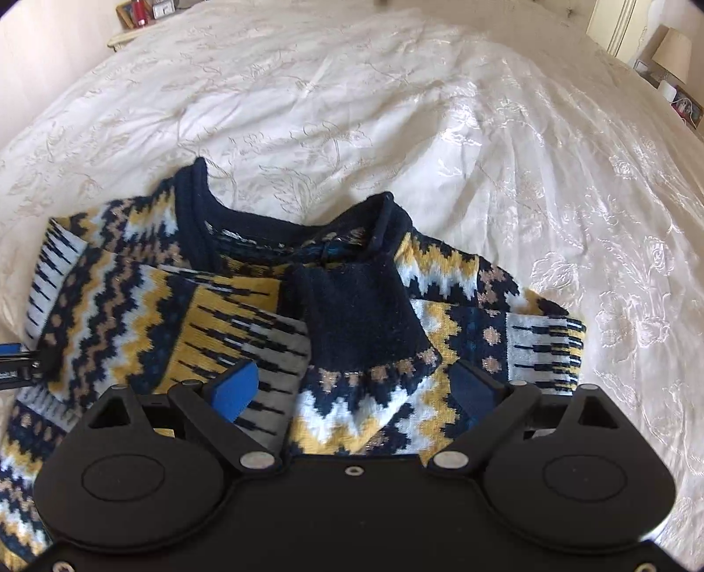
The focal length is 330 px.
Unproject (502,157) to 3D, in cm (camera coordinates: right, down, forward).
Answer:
(15.0, -13.5, 29.2)

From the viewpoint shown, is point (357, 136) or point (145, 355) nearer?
point (145, 355)

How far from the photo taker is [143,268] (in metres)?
0.185

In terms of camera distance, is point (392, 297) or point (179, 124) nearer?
point (392, 297)

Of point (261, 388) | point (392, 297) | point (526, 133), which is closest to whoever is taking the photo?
point (261, 388)

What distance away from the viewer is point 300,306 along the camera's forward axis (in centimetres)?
18.7

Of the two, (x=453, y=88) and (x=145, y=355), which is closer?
(x=145, y=355)

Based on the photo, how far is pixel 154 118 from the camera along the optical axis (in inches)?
12.15

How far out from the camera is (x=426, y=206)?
0.816 ft

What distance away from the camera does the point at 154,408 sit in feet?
0.249

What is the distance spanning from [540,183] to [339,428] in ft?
0.958

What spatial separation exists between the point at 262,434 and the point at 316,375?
0.142 ft

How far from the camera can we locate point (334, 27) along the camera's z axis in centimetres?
49.5

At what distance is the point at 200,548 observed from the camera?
33 mm

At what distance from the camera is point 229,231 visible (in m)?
0.229

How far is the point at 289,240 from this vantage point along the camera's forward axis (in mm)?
229

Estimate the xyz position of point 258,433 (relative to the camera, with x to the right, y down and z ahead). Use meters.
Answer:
(-0.050, 0.075, 0.154)

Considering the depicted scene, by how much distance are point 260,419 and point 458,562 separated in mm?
144

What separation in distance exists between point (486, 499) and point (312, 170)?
0.270m

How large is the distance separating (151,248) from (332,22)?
0.618 meters

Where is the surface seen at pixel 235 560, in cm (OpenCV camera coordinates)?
(-1.7, 3.9, 3.2)

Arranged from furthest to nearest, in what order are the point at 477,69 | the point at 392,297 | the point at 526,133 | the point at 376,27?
the point at 376,27 → the point at 477,69 → the point at 526,133 → the point at 392,297

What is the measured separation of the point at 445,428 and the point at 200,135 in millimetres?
342
